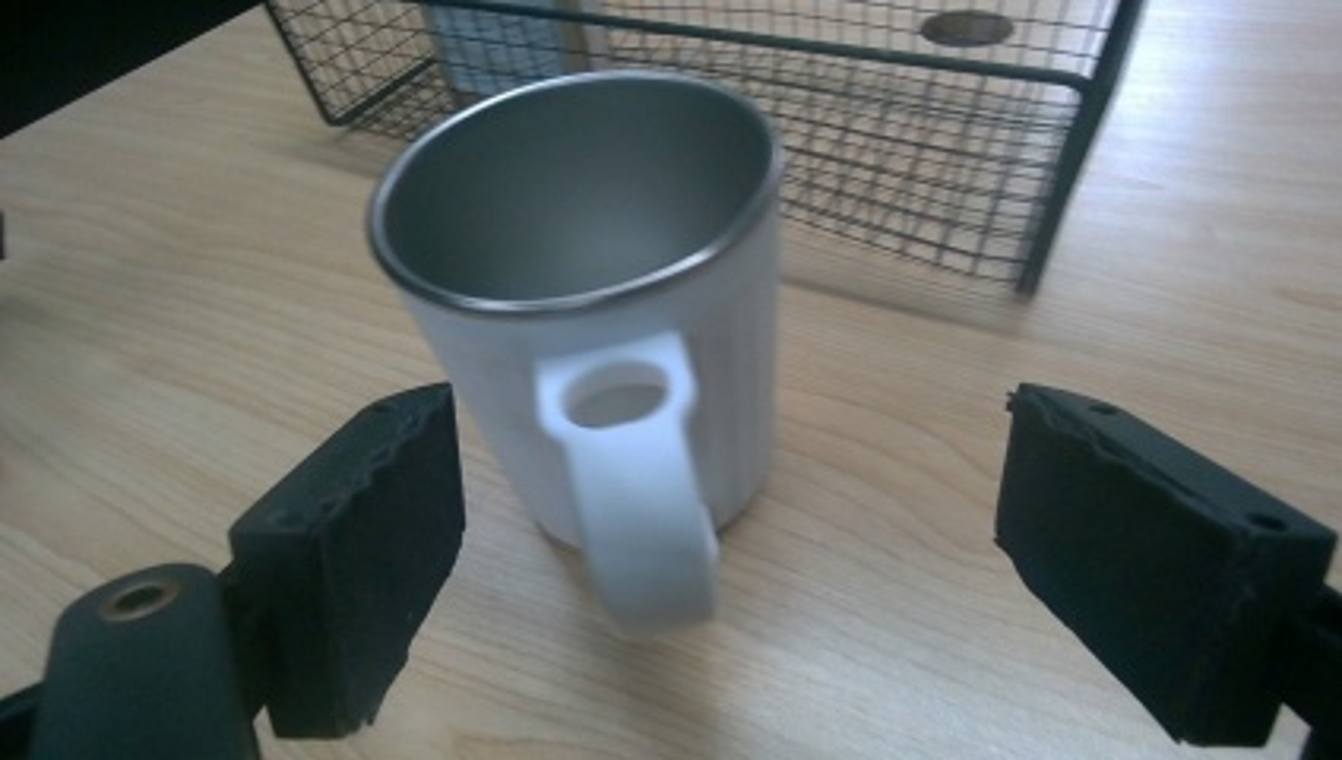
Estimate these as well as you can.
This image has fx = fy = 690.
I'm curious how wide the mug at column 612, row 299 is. I'd put it at 0.072 m.
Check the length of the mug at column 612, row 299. It comes to about 0.123 m.
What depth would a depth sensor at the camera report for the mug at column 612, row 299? The mug at column 612, row 299 sits about 0.113 m away.
